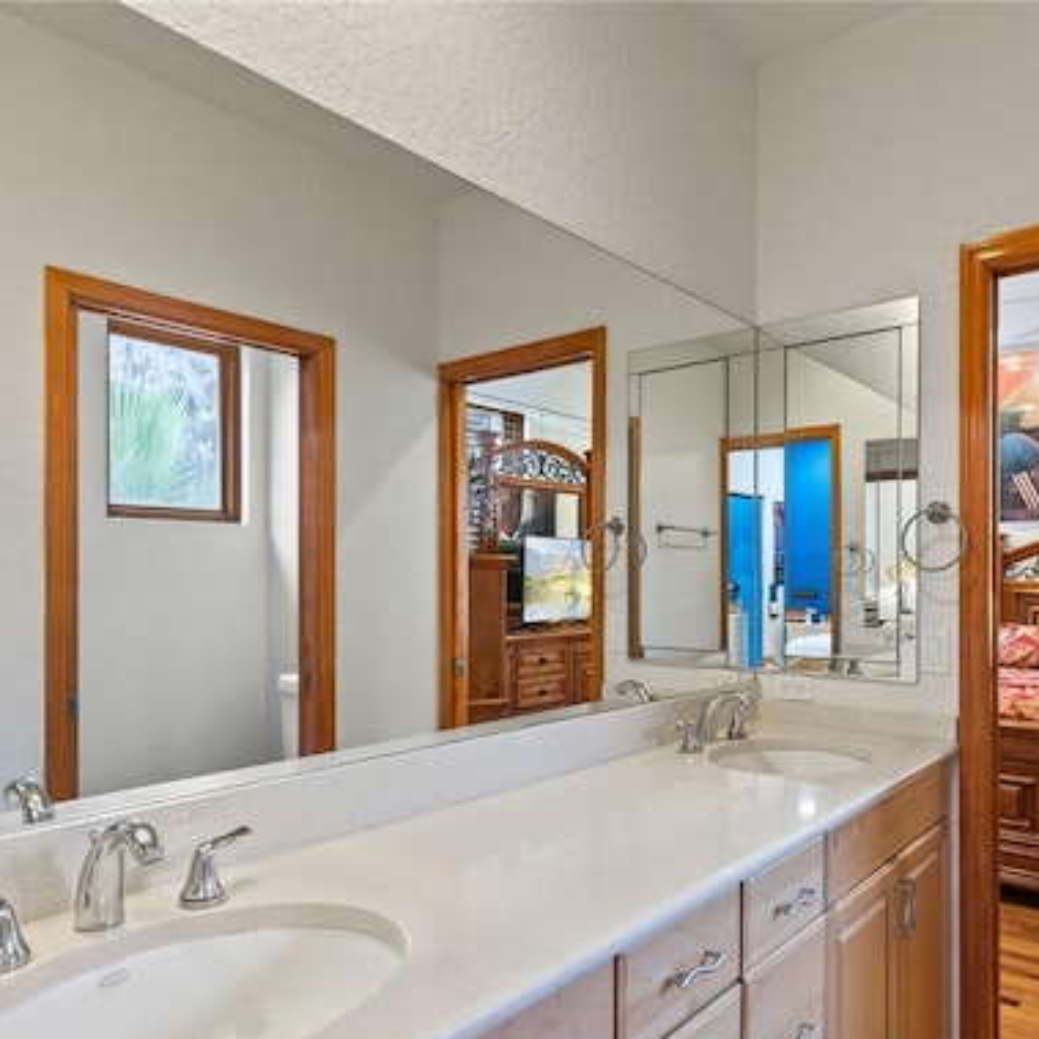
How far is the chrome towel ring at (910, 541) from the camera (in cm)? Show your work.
Opposite edges: (933, 500), (933, 574)
Actual size ≈ 19.0 cm
Apparent size = 574 - 500 = 74 px
Focal length ≈ 840 px
Depth = focal length × actual size / apparent size = 840 × 19.0 / 74 = 215.7 cm
